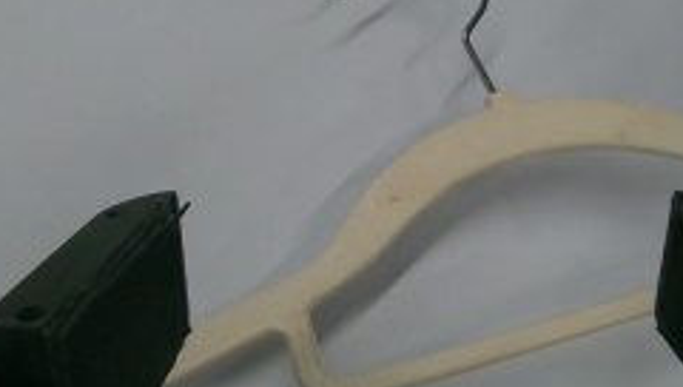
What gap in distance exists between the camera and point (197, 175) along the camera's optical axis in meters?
0.197

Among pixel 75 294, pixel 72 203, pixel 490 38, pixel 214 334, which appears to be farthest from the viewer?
pixel 490 38

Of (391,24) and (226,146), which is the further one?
(391,24)

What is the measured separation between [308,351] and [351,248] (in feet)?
0.104

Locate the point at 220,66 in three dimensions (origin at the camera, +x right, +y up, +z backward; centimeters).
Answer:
(-4.3, 4.6, -22.4)

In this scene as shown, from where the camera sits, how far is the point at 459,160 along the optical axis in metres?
0.182

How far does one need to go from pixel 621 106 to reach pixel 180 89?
14.4 cm

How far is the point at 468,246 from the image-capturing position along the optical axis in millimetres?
186

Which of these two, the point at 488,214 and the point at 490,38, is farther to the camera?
the point at 490,38

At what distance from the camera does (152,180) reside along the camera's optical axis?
0.195 meters

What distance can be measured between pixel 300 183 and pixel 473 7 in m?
0.112

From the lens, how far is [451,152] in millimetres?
183

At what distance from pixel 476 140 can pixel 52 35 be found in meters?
0.159

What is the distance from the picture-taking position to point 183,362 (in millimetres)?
162

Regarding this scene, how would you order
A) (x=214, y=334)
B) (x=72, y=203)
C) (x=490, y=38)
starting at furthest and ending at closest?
(x=490, y=38) > (x=72, y=203) > (x=214, y=334)

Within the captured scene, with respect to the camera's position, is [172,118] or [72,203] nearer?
[72,203]

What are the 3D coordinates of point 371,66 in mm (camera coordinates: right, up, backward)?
(11, 47, -228)

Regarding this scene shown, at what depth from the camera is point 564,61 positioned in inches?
9.29

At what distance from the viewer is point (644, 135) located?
17.7 centimetres

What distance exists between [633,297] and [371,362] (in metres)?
0.081

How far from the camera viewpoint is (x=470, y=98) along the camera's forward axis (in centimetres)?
22.2

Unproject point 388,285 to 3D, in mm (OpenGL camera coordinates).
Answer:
(14, -27, -177)

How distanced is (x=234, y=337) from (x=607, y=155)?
0.138 metres
